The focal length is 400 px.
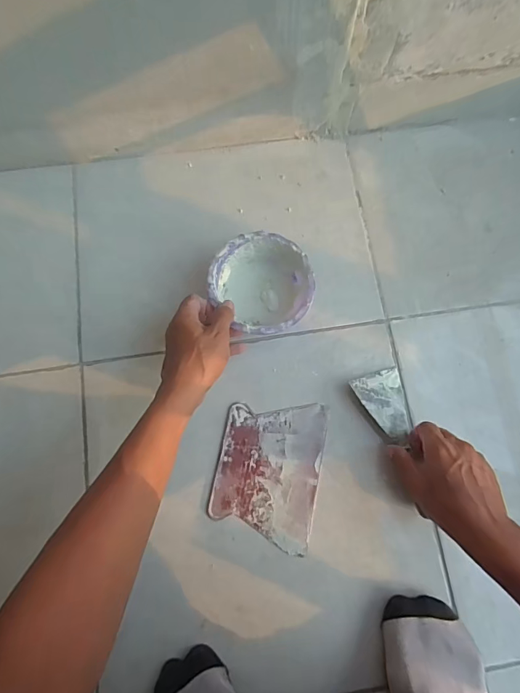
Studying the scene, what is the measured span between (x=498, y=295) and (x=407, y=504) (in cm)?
30.2

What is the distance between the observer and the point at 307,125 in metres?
0.553

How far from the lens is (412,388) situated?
0.513m

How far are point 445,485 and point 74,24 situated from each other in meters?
0.587

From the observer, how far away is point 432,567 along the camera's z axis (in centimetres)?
47.4

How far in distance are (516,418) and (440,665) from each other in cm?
28.8

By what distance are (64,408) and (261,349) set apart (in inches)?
10.01

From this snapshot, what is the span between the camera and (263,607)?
0.465 meters

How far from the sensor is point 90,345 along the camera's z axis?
519 mm

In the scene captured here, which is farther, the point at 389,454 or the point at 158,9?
the point at 389,454

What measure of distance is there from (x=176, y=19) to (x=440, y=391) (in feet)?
1.677

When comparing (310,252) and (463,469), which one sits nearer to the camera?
(463,469)

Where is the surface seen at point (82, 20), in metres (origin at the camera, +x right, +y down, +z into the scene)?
(-0.176, -0.324, 0.379)

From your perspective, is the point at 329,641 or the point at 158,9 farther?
the point at 329,641

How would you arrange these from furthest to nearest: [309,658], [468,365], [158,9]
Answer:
[468,365]
[309,658]
[158,9]

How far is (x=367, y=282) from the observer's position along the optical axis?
0.540 metres

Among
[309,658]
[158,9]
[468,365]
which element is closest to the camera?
[158,9]

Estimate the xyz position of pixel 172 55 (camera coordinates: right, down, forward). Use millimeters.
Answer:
(-96, -320, 421)

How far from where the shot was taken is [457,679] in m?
0.427

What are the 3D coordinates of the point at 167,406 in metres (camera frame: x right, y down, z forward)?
(-0.085, 0.055, 0.372)

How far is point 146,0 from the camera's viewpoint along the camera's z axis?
14.24 inches

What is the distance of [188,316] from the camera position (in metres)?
0.429

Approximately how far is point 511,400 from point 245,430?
34.3cm
